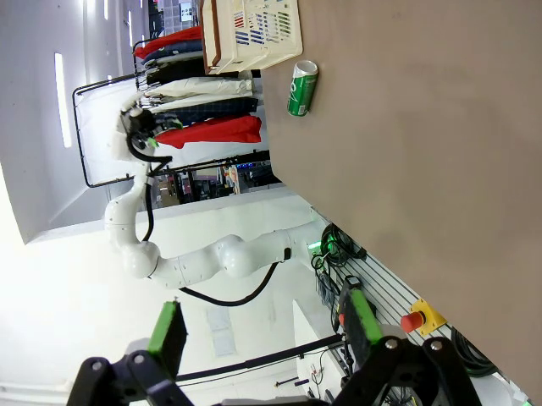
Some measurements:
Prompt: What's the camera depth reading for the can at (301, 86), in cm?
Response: 63 cm

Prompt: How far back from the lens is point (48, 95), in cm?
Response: 237 cm

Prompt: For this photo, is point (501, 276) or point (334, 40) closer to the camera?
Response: point (501, 276)

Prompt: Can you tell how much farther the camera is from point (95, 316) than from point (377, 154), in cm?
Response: 154 cm

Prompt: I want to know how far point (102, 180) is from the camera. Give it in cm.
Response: 258 cm

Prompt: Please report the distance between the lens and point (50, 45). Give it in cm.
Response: 229 cm

